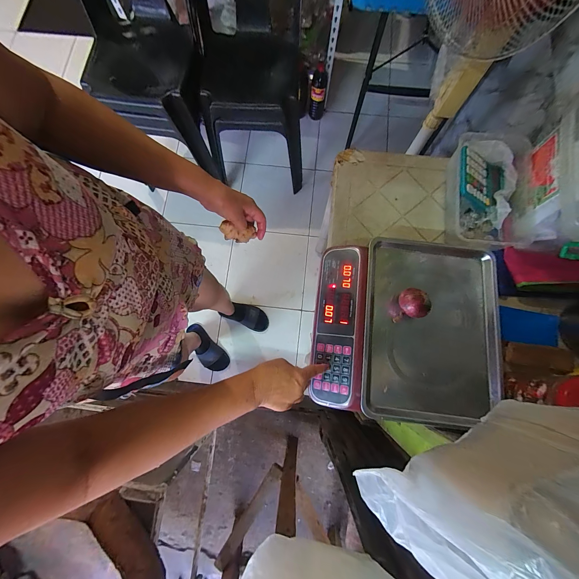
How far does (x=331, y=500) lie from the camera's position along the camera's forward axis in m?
1.193

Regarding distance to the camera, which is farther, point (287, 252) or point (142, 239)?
point (287, 252)

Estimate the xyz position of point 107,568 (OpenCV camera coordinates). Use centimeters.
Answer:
(-30.9, 47.4, 43.5)

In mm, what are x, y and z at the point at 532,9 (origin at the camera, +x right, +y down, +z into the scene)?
(415, -478, 437)

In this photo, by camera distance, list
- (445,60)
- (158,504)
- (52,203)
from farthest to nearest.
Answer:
(445,60)
(158,504)
(52,203)

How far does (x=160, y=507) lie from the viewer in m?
0.553

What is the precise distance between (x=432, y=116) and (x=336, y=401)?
930 mm

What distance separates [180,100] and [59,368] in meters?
1.075

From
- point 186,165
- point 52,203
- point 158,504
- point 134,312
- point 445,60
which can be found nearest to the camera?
point 52,203

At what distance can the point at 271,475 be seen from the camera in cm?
97.9

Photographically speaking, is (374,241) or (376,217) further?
(376,217)

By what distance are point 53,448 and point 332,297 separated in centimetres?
45.1

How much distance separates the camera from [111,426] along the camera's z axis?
0.294 metres

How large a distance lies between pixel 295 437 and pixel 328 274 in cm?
100.8

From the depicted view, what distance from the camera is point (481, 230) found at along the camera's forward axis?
61.8 cm

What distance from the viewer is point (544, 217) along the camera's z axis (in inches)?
20.20

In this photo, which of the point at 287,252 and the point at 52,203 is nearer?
the point at 52,203

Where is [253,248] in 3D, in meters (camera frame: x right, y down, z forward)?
(-0.185, -0.211, 1.336)

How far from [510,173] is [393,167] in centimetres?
25.1

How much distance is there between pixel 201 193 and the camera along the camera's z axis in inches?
16.32

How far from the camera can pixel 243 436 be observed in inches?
49.32

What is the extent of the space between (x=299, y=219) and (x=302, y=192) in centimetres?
14.2

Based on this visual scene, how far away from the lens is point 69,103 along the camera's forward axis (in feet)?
1.029
